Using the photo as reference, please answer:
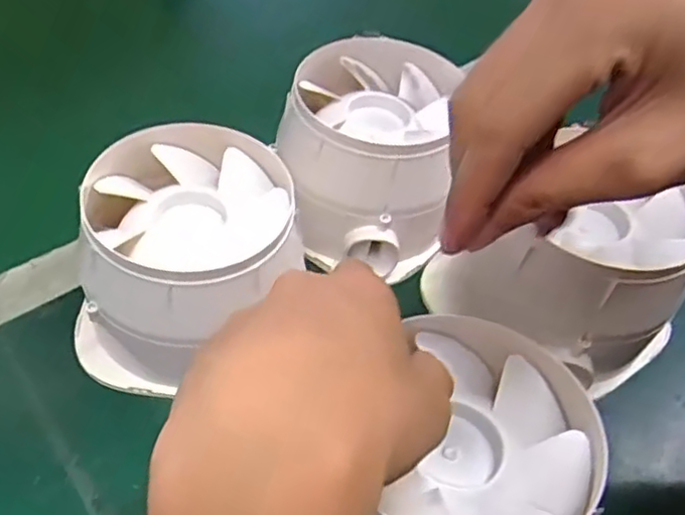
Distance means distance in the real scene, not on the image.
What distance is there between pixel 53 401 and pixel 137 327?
75mm

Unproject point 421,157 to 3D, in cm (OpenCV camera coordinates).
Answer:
(4.5, -5.8, 40.8)

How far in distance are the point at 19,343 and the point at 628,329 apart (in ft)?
1.148

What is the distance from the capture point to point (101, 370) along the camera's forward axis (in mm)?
377

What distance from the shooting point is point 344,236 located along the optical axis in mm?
440

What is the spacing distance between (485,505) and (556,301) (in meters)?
0.138

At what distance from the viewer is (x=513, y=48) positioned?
217 millimetres

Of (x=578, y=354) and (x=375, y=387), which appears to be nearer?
(x=375, y=387)

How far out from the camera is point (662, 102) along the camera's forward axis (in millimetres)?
208

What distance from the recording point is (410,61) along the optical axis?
475 mm

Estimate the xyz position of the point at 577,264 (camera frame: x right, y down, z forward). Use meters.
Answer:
(0.117, 0.005, 0.352)

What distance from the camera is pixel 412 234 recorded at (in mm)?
465

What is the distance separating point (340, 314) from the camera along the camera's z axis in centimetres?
19.5

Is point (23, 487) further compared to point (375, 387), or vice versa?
point (23, 487)

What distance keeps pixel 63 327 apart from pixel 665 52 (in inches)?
13.35

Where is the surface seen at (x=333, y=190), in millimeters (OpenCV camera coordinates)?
(-6, -40, 420)

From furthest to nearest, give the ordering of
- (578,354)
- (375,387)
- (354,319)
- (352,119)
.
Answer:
(352,119)
(578,354)
(354,319)
(375,387)

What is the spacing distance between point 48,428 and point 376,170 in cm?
23.9

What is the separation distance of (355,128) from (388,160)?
42mm

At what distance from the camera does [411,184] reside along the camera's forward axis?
16.44 inches

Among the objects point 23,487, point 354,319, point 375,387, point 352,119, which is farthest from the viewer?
point 352,119

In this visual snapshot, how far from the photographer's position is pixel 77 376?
0.373 meters

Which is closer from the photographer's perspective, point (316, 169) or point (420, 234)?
point (316, 169)
